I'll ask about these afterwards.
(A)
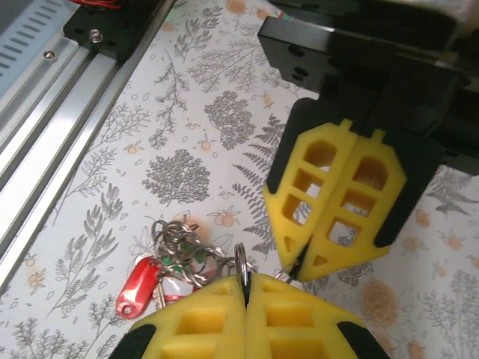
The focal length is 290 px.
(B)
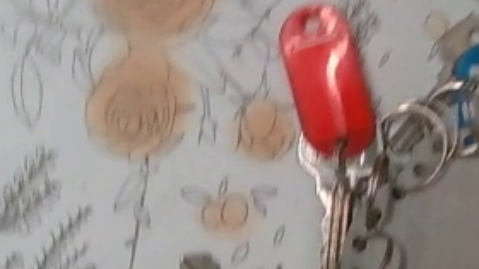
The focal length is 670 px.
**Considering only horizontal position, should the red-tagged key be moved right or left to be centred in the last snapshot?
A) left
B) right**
A

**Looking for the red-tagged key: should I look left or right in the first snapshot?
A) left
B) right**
A

